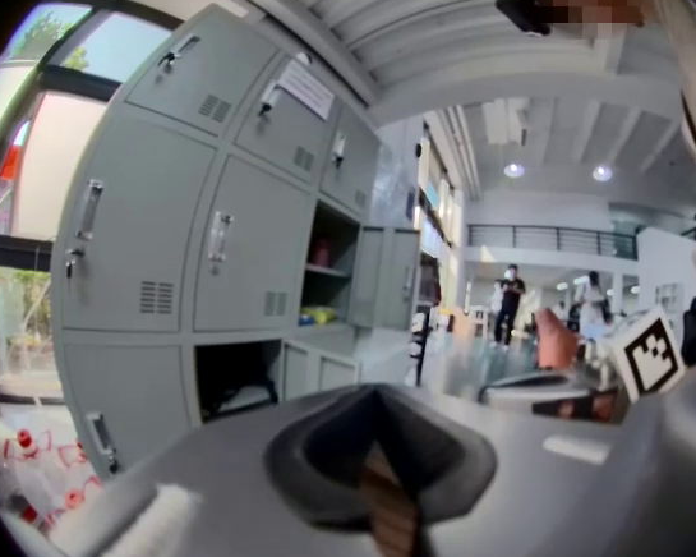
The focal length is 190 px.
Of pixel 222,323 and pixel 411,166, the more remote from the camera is pixel 411,166.
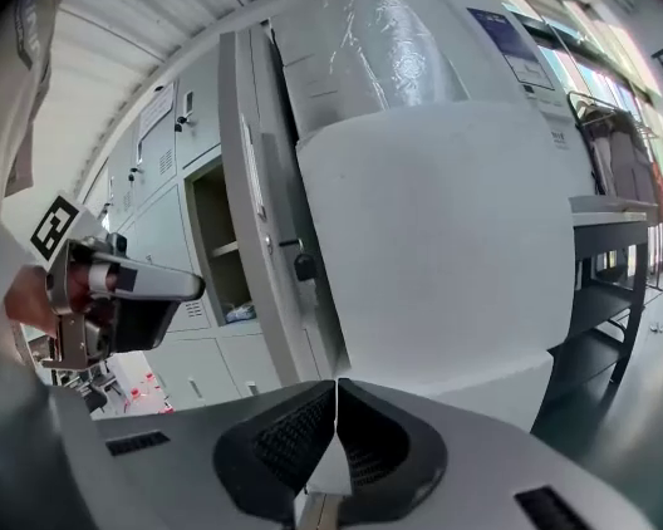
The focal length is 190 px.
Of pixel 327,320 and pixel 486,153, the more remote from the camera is pixel 327,320.
